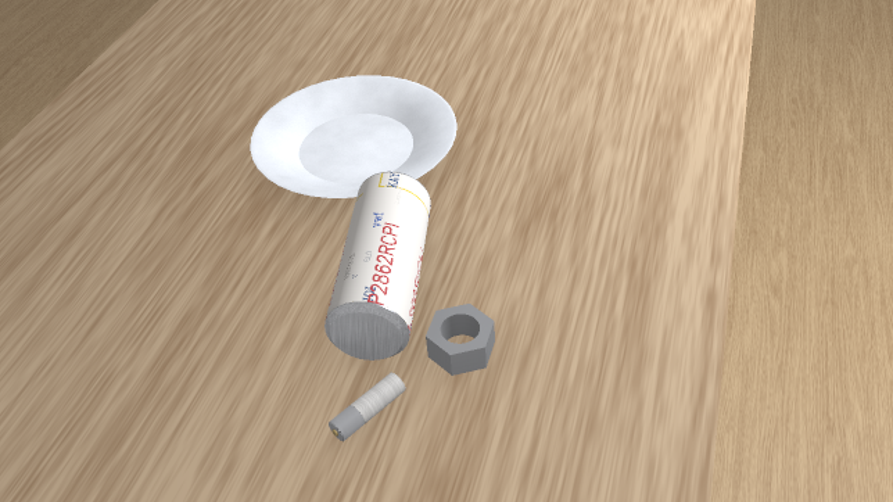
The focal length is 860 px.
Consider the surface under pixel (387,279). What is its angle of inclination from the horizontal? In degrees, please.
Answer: 28°.
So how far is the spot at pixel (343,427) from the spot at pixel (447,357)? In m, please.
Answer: 0.077 metres.
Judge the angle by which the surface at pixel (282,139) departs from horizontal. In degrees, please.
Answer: 24°.
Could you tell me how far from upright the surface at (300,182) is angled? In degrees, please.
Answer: 67°.
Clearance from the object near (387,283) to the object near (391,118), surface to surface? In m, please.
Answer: 0.010 metres.
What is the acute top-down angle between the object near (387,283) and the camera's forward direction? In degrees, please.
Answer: 8°.
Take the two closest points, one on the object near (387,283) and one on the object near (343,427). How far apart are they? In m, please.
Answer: 0.014 metres.
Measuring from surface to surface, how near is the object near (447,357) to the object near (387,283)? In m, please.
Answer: 0.010 metres.
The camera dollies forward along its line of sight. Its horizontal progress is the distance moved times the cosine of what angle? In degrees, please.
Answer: 43°.
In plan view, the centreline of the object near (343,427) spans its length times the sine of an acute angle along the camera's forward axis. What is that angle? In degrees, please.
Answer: 45°.
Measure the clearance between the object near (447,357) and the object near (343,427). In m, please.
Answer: 0.030 metres.
